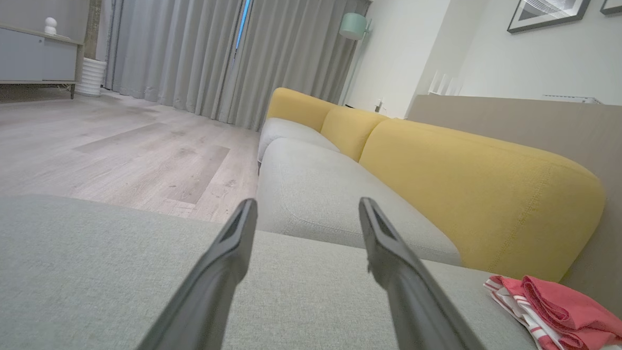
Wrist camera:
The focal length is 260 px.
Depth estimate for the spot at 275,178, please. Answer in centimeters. around 87.7 cm
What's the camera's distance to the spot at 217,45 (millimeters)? around 3242 mm
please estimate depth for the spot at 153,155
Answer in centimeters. around 156.4 cm
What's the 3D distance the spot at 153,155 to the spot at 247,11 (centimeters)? around 251.2 cm
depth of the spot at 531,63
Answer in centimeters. around 135.6 cm
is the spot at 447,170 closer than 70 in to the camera yes
